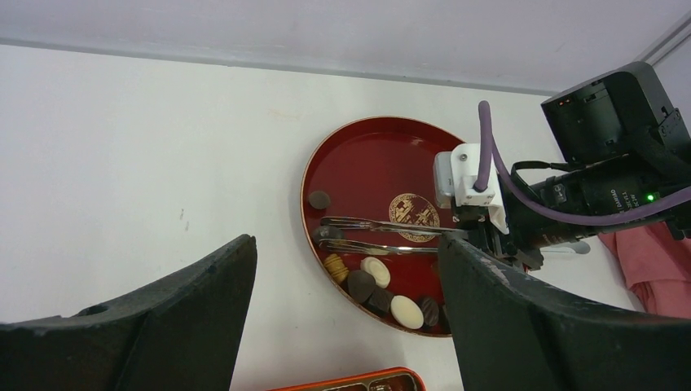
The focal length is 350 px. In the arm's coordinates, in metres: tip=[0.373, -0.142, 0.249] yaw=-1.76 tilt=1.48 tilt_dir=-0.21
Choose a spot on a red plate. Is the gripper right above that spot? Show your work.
Red plate: pixel (370, 163)
Where the gripper would land: (286, 348)
Offset right in the picture: about 0.089 m
Offset up in the picture: about 0.236 m
Picture right, in the arm's axes = (cos(yaw), sin(yaw)) = (cos(-1.76), sin(-1.76)) = (-0.188, -0.982)
Picture up, in the arm's axes = (-sin(yaw), cos(yaw)) = (0.982, -0.188)
Move = offset right * picture right + offset up * picture up = 0.089 * (-0.188, -0.982) + 0.236 * (0.982, -0.188) = (0.215, -0.132) m
New position = tip + move = (0.373, -0.142) + (0.215, -0.132) = (0.588, -0.274) m
Distance to move = sqrt(0.215^2 + (-0.132)^2) = 0.252 m
Lined up (within 0.02 m)? 0.252 >= 0.02, so no
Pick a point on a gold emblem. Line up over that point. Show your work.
Gold emblem: pixel (411, 209)
Where the gripper would land: (286, 348)
Offset right in the picture: about 0.144 m
Offset up in the picture: about 0.173 m
Picture right, in the arm's axes = (cos(yaw), sin(yaw)) = (cos(-1.76), sin(-1.76)) = (-0.188, -0.982)
Picture up, in the arm's axes = (-sin(yaw), cos(yaw)) = (0.982, -0.188)
Move = offset right * picture right + offset up * picture up = 0.144 * (-0.188, -0.982) + 0.173 * (0.982, -0.188) = (0.143, -0.174) m
New position = tip + move = (0.373, -0.142) + (0.143, -0.174) = (0.516, -0.316) m
Distance to move = sqrt(0.143^2 + (-0.174)^2) = 0.225 m
Lined up before the move (within 0.02 m)? 0.225 >= 0.02, so no
